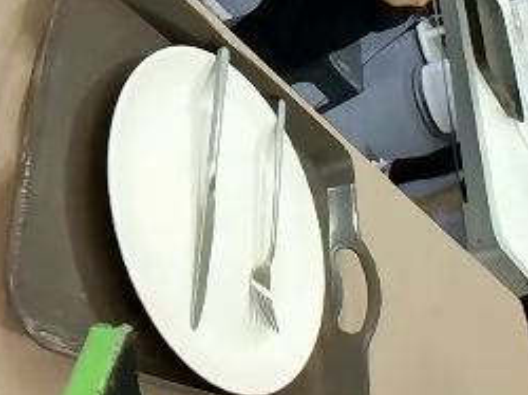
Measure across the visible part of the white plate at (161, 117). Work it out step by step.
Real size ≈ 25.1 cm
Opposite edges: (158, 51), (272, 391)
Size in the image = √((272 - 158)² + (391 - 51)²) = 359 px
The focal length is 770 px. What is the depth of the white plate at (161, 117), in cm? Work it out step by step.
Depth = focal length · real size / size in the image = 770 · 25.1 / 359 = 53.8 cm
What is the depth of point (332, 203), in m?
0.72
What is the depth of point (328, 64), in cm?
203.2
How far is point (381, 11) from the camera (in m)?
1.35
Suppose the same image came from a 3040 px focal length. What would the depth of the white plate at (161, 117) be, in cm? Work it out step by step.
Depth = focal length · real size / size in the image = 3040 · 25.1 / 359 = 212.5 cm
